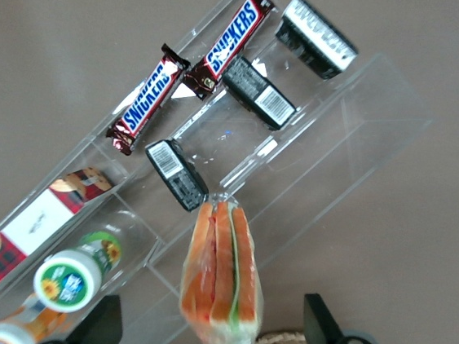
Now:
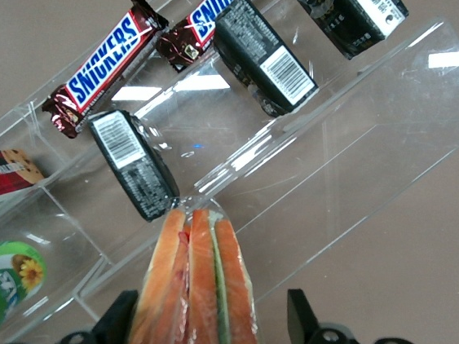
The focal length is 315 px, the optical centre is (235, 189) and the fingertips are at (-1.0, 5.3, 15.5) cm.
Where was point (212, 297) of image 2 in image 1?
[229, 254]
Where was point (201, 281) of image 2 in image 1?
[223, 245]
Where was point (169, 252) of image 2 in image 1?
[203, 230]
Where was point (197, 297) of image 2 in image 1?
[221, 254]
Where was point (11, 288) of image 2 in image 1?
[104, 261]
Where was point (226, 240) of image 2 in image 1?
[239, 220]
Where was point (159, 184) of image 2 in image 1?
[194, 186]
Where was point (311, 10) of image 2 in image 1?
[292, 50]
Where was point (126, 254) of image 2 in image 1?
[174, 236]
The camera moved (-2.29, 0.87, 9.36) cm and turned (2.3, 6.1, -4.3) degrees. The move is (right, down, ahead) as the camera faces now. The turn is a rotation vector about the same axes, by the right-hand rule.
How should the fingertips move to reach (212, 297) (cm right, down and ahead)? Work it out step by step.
Same point in image 1: (229, 254)
Lens distortion: small
With the camera's turn undone = (229, 254) rotated by (-2.3, -6.1, 4.3) degrees = (190, 266)
Shift in y = 266 - 297 = -31 px
Pixels from centre = 266 - 189 = 77 px
Depth = (focal length * move down - pixels from centre * move ahead) / shift = (315 * 0.87 - 77 * 9.36) / (-31) = (274.05 - 720.72) / (-31) = -446.67 / (-31) = 14.4 cm
Right of the camera = (x - centre x) * depth / focal length = (212 - 235) * 14.4 / 315 = -1.1 cm
Down from the camera = (y - centre y) * depth / focal length = (297 - 189) * 14.4 / 315 = 4.9 cm
From the fingertips = (right, down, depth) - fingertips = (-1.1, 4.9, 14.4) - (-1.0, 5.3, 15.5) = (-0.1, -0.4, -1.1) cm
Between the fingers? yes
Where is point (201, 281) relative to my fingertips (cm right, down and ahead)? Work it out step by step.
Same point in image 1: (223, 245)
Lens distortion: small
With the camera's turn undone = (223, 245) rotated by (-2.3, -6.1, 4.3) degrees = (184, 256)
Shift in y = 256 - 281 = -25 px
Pixels from centre = 256 - 189 = 67 px
Depth = (focal length * move down - pixels from centre * move ahead) / shift = (315 * 0.87 - 67 * 9.36) / (-25) = (274.05 - 627.12) / (-25) = -353.07 / (-25) = 14.1 cm
Right of the camera = (x - centre x) * depth / focal length = (201 - 235) * 14.1 / 315 = -1.5 cm
Down from the camera = (y - centre y) * depth / focal length = (281 - 189) * 14.1 / 315 = 4.1 cm
From the fingertips = (right, down, depth) - fingertips = (-1.5, 4.1, 14.1) - (-1.0, 5.3, 15.5) = (-0.5, -1.2, -1.4) cm
Between the fingers? maybe
